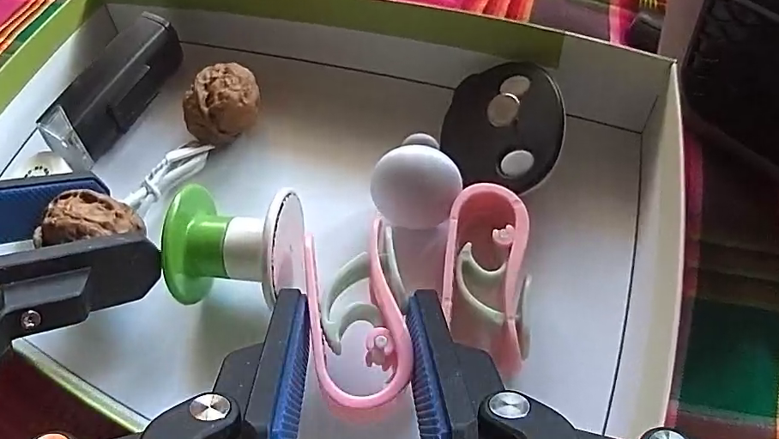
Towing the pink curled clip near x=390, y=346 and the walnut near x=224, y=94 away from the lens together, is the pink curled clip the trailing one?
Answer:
Yes.
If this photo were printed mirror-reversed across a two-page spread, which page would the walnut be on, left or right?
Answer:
Right.
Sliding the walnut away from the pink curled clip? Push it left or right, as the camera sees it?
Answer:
Left.
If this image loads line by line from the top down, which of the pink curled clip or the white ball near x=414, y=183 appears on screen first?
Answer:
The white ball.
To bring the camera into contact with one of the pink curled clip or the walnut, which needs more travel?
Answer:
The walnut.
